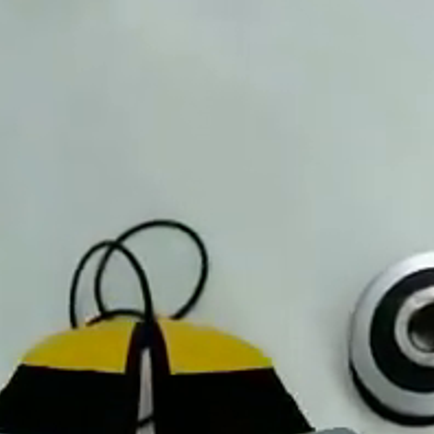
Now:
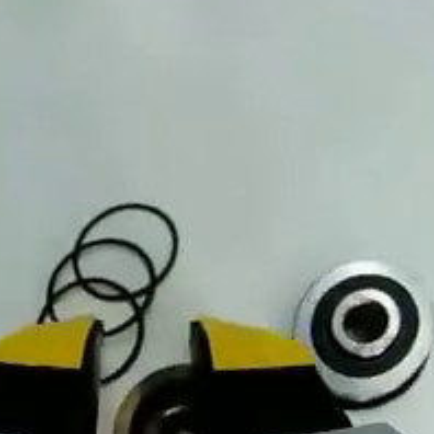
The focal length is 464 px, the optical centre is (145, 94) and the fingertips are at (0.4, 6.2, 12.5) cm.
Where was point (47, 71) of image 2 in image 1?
[49, 89]
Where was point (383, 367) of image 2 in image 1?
out of view
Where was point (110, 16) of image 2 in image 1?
[107, 22]
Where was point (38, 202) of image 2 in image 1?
[54, 225]
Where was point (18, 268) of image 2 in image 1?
[38, 297]
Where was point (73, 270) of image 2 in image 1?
[95, 297]
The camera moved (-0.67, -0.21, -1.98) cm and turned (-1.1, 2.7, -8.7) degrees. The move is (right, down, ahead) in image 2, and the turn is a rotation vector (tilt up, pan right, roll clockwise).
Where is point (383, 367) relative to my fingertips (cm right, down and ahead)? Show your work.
Match in image 1: out of view, so can't triangulate
Depth by eye ~ 9.5 cm
Right of the camera ~ 6.3 cm
Down from the camera ~ 7.2 cm
From the fingertips = (right, down, depth) - fingertips = (6.3, 7.2, 9.5) - (0.4, 6.2, 12.5) = (5.9, 1.0, -3.0) cm
Between the fingers? no
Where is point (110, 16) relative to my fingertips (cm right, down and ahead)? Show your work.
Match in image 1: (107, 22)
Lens distortion: small
Without the rotation = (107, 22) rotated by (1.1, -2.7, 8.7) degrees = (97, 6)
Parallax in x = 97 - 110 = -13 px
Pixels from centre = 97 - 145 = -48 px
Depth = (focal length * move right - pixels from centre * move ahead) / parallax = (464 * (-0.67) - (-48) * (-1.98)) / (-13) = (-310.88 - 95.04) / (-13) = -405.92 / (-13) = 31.2 cm
Right of the camera = (x - centre x) * depth / focal length = (110 - 145) * 31.2 / 464 = -2.4 cm
Down from the camera = (y - centre y) * depth / focal length = (16 - 94) * 31.2 / 464 = -5.2 cm
From the fingertips = (right, down, depth) - fingertips = (-2.4, -5.2, 31.2) - (0.4, 6.2, 12.5) = (-2.8, -11.4, 18.7) cm
Between the fingers? no
